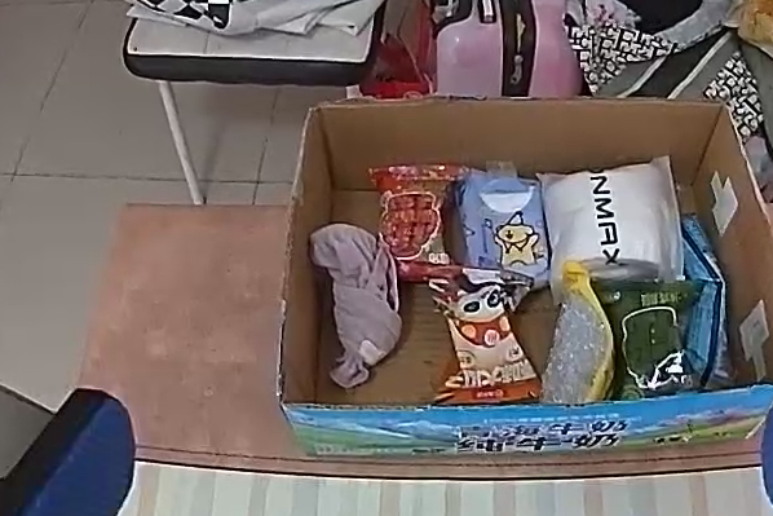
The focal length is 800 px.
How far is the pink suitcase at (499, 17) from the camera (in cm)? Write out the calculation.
Real span: about 20.3 cm
Opposite edges: (432, 24), (564, 11)
Span in pixels = sqrt((564 - 432)^2 + (24 - 11)^2) = 133 px
Depth = focal length * real span / span in pixels = 800 * 20.3 / 133 = 122.1 cm
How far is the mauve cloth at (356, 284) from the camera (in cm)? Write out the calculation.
Real span: about 10.5 cm
Opposite edges: (346, 223), (371, 365)
Span in pixels = sqrt((371 - 346)^2 + (365 - 223)^2) = 144 px
Depth = focal length * real span / span in pixels = 800 * 10.5 / 144 = 58.3 cm
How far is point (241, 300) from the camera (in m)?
0.638
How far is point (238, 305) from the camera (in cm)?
63.5
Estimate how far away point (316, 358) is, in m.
0.577
